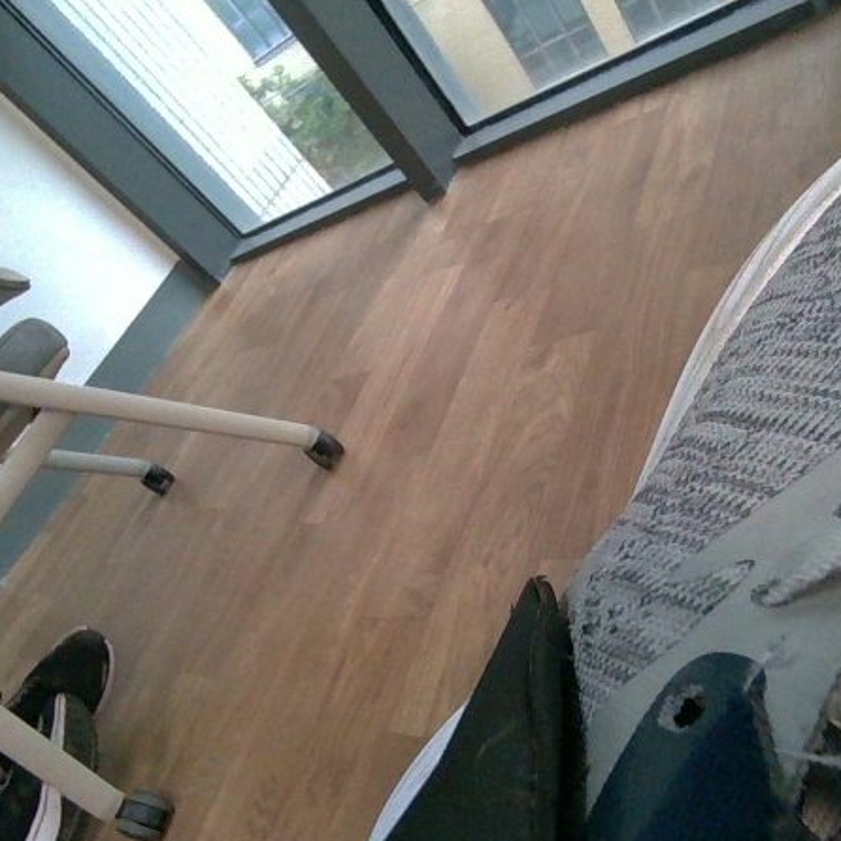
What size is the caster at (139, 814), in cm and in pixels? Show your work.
True span ≈ 5.5 cm
Edges: (122, 807), (167, 825)
Span in the image = √((167 − 122)² + (825 − 807)²) = 48 px
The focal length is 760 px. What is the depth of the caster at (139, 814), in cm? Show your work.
Distance from the camera = focal length × true span / span in the image = 760 × 5.5 / 48 = 87.1 cm
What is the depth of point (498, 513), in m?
0.850
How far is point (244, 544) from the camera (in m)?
1.131
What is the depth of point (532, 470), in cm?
86.5
